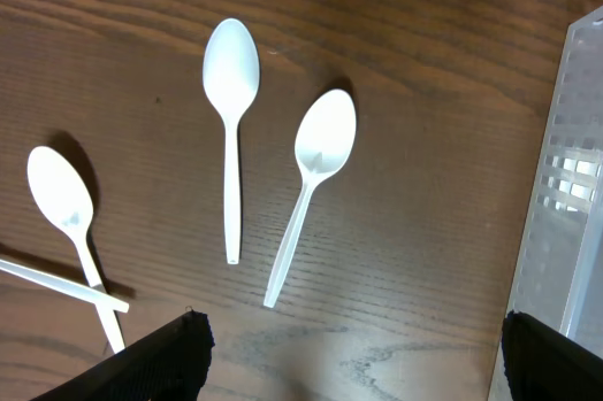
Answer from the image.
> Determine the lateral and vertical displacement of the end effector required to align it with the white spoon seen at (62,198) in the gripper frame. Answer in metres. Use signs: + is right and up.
-0.200, -0.039
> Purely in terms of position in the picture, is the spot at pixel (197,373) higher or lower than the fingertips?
lower
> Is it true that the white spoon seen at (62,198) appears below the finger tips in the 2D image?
no
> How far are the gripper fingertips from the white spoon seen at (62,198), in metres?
0.259
